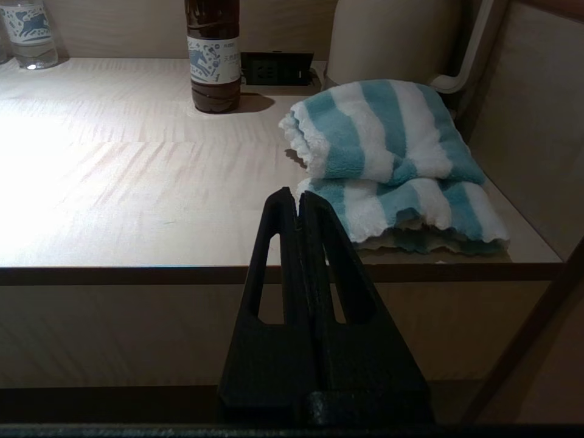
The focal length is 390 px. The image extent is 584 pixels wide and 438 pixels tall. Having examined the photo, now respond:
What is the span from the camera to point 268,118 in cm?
50.3

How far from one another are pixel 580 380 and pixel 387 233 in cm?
20.6

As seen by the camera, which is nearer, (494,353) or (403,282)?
(403,282)

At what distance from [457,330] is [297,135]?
238 millimetres

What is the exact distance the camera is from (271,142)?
45.4cm

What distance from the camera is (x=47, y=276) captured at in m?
0.279

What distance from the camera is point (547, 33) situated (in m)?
0.332

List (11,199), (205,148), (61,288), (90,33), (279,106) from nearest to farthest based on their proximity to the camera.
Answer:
(61,288), (11,199), (205,148), (279,106), (90,33)

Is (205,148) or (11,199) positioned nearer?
(11,199)

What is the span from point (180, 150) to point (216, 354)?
219mm

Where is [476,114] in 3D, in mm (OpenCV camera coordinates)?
(196, -112, 432)

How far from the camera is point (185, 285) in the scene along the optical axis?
0.970ft

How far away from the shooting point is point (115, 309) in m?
0.306

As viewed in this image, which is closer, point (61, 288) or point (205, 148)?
point (61, 288)

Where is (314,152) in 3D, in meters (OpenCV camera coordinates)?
(0.017, -0.052, 0.312)

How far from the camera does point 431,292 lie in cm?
32.3

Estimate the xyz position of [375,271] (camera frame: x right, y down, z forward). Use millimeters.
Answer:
(63, 40, 307)

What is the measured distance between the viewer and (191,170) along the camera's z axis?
1.289 feet

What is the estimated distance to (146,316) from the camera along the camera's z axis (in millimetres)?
313

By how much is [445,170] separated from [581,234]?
4.27 inches

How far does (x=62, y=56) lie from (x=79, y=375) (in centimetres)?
56.3

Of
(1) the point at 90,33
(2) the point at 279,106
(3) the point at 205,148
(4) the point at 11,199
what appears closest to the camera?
(4) the point at 11,199

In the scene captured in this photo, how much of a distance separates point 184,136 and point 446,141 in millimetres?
280
